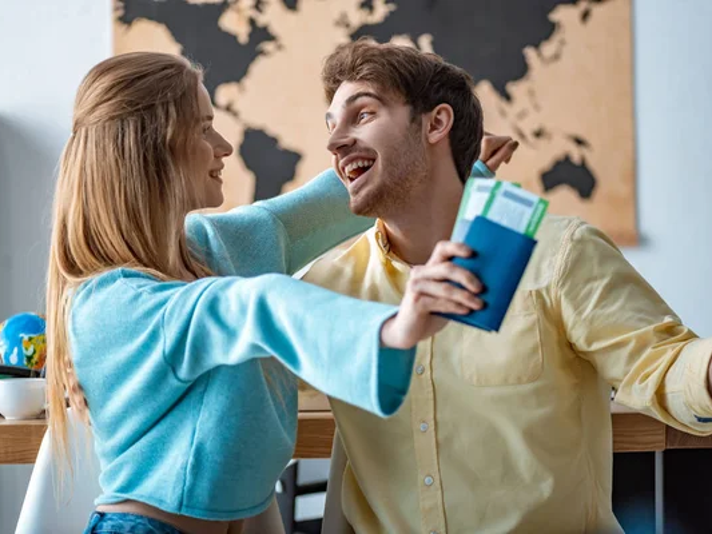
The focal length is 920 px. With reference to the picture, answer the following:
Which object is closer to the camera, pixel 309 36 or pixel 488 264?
pixel 488 264

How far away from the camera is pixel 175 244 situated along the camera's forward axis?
122 centimetres

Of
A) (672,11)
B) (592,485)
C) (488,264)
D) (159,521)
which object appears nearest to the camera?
(488,264)

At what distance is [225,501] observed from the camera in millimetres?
1180

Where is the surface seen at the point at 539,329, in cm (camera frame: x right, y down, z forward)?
(29, 10, 144)

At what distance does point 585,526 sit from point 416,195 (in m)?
0.61

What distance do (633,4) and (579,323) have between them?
2334mm

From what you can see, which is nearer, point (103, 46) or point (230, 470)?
point (230, 470)

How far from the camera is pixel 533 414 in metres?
1.42

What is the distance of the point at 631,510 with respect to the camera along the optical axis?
2.15 metres

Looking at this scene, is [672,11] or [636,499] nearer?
[636,499]

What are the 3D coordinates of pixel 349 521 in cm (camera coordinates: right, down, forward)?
(-1, 42, 150)

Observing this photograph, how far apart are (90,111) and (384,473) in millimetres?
708

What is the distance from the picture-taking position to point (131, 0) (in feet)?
11.1

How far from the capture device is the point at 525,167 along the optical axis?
3341 millimetres

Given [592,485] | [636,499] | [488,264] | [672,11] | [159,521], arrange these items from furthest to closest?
[672,11] > [636,499] > [592,485] > [159,521] > [488,264]

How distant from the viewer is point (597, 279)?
55.2 inches

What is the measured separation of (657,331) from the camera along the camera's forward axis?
1313mm

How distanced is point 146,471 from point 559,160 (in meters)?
2.48

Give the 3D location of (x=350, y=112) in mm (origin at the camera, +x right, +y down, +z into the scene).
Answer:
(-9, -270, 1609)

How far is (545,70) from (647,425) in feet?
6.36

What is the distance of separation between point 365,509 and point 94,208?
66 cm

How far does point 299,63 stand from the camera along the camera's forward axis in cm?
340
